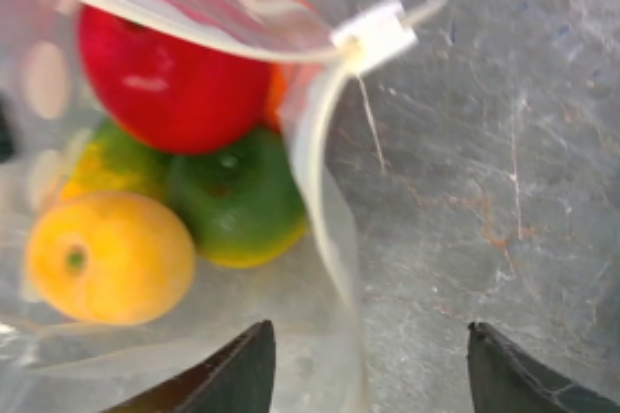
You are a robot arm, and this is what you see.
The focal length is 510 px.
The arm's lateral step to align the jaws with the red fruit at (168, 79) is 77 mm left.
